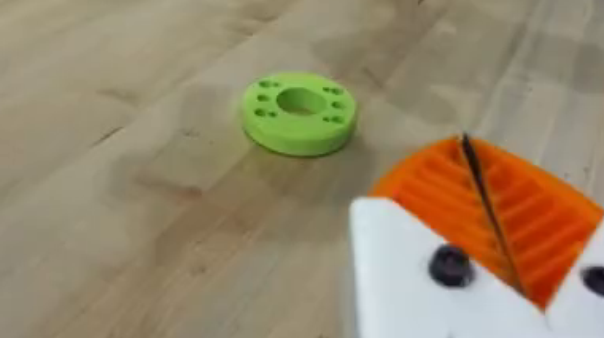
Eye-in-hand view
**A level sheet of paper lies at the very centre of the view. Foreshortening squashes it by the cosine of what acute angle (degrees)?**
48°

